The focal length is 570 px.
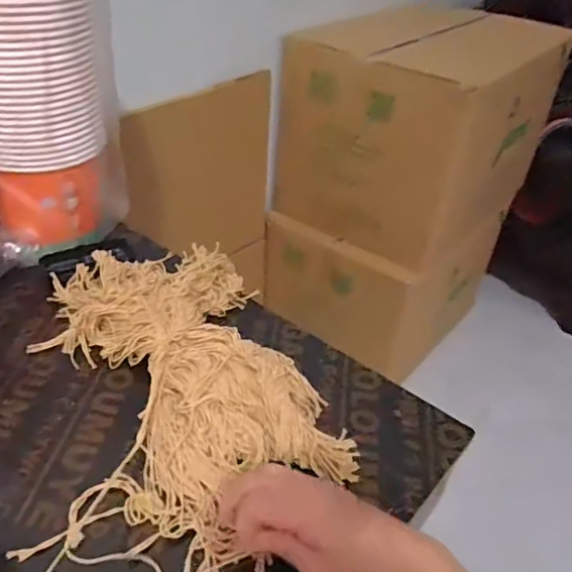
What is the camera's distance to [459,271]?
160.3cm

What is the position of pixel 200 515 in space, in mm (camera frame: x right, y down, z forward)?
(-68, 181, 440)

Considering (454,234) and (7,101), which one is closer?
(7,101)

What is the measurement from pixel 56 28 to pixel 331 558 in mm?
539

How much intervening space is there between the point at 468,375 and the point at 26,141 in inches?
56.50

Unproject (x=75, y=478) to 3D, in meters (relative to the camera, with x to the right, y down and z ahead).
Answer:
(-0.176, 0.162, 0.463)

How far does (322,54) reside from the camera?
126.3 cm

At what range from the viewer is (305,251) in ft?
4.998

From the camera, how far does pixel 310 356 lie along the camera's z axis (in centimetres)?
60.3

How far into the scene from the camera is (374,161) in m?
1.302

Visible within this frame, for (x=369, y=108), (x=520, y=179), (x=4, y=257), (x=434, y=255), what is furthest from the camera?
(x=520, y=179)

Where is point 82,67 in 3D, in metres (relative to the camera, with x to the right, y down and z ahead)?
(-0.221, -0.237, 0.608)

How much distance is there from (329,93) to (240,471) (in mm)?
1025

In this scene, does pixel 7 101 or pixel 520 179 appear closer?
pixel 7 101

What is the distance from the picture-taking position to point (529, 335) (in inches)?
73.92

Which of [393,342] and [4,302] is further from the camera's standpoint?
[393,342]

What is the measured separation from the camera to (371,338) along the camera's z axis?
5.089 feet

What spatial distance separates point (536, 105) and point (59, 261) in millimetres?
1262

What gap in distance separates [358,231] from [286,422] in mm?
996

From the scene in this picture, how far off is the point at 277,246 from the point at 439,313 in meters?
0.487

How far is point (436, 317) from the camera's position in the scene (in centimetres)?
159.9

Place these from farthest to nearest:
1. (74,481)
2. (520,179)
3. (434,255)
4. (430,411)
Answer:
(520,179), (434,255), (430,411), (74,481)

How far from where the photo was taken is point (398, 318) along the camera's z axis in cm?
152.5
